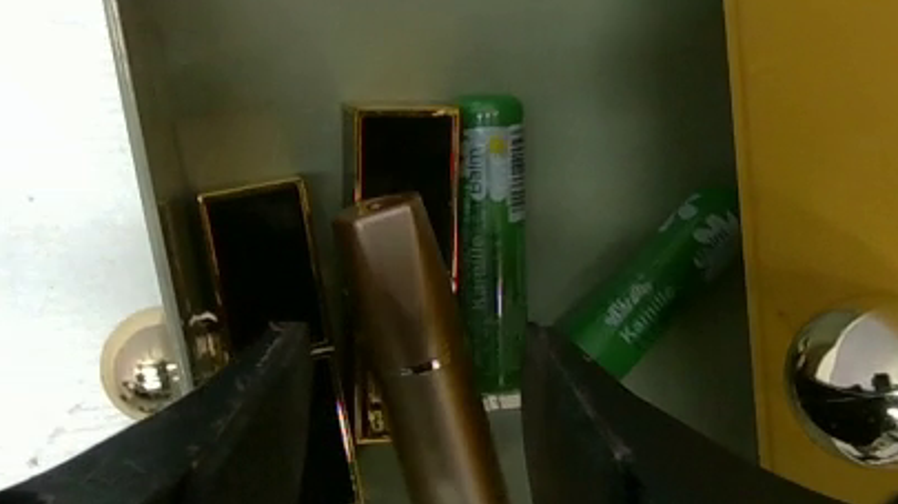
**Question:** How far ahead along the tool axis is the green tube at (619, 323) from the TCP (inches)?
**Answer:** About 1.5 in along the axis.

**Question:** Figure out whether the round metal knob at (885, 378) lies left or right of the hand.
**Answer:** right

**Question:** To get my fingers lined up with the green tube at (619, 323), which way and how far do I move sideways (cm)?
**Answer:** About 5.0 cm to the right.

